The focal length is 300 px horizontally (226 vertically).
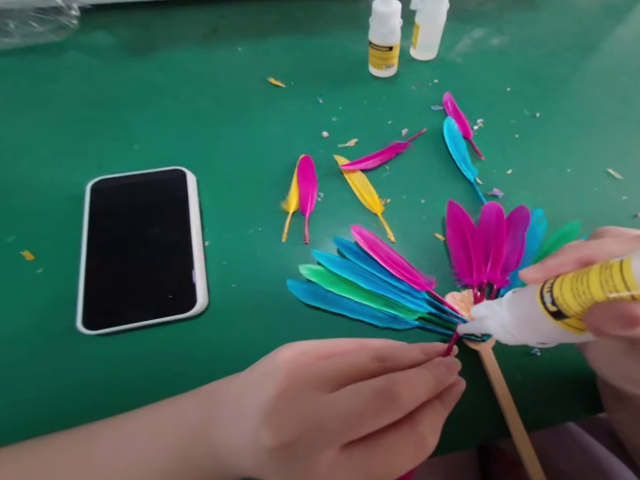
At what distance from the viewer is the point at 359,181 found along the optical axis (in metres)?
0.247

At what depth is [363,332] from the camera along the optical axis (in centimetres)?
20.2

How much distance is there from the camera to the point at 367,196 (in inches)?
9.45

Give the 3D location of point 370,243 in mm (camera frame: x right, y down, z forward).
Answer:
(36, 3, 206)

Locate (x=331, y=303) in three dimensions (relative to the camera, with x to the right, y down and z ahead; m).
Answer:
(0.009, 0.053, 0.195)

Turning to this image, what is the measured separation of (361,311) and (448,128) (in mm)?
224

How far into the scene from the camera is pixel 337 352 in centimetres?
13.1

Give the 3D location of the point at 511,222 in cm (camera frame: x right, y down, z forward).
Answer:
(13.6, -1.7, 19.2)

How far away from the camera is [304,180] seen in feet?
0.826

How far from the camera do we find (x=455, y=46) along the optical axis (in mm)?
302

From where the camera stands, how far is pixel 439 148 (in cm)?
25.0

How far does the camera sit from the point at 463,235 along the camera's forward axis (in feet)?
0.660

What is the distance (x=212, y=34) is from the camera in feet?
1.158
